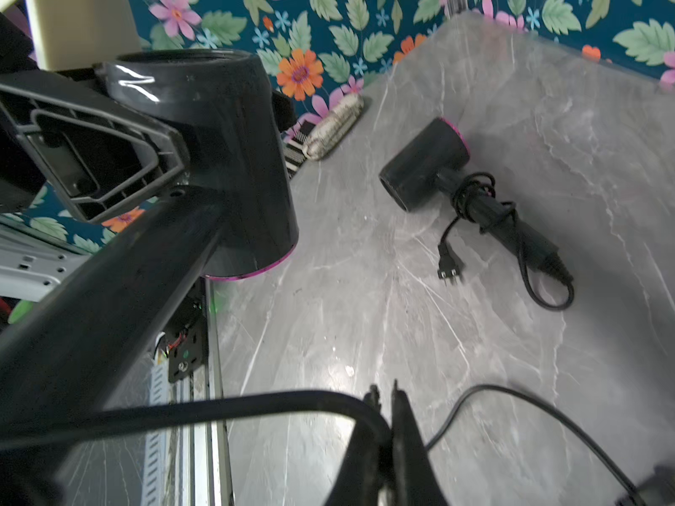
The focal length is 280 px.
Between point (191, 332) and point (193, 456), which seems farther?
point (191, 332)

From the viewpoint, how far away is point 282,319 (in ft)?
1.472

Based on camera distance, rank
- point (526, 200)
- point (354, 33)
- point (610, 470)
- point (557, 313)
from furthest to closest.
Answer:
point (354, 33)
point (526, 200)
point (557, 313)
point (610, 470)

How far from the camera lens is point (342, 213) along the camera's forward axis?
19.07 inches

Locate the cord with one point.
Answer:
(222, 405)

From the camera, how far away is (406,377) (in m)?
0.316

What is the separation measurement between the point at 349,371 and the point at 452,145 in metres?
0.297

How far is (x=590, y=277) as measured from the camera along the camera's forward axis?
0.260 meters

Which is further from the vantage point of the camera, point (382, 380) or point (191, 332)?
point (191, 332)

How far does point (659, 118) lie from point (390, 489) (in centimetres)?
47.8

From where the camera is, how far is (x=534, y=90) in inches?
15.47

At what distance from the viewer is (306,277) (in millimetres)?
461

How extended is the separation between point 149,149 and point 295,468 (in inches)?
13.31

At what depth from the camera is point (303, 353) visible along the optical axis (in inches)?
15.79

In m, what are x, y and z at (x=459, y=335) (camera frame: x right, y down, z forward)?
(0.138, 0.086, 0.304)

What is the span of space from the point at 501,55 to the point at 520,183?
273 mm

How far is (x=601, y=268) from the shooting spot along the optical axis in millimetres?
257

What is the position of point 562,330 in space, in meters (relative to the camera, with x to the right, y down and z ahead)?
(0.223, 0.072, 0.255)
